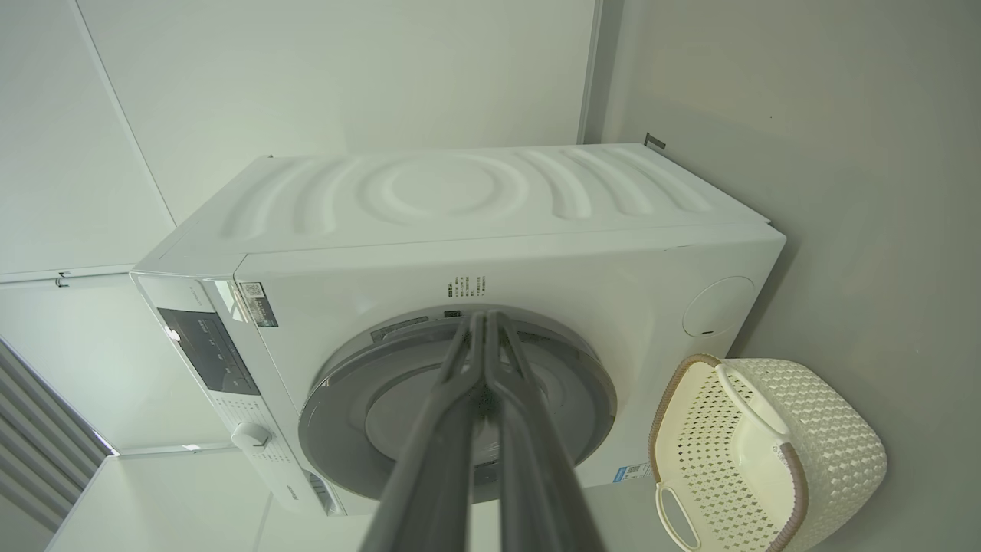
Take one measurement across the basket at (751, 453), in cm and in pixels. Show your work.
Real size: about 31.2 cm
Edges: (650, 452), (885, 455)
Size in pixels = sqrt((885 - 650)^2 + (455 - 452)^2) = 235 px
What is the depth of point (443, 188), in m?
0.538
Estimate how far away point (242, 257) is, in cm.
42.0
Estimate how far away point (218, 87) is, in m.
0.839
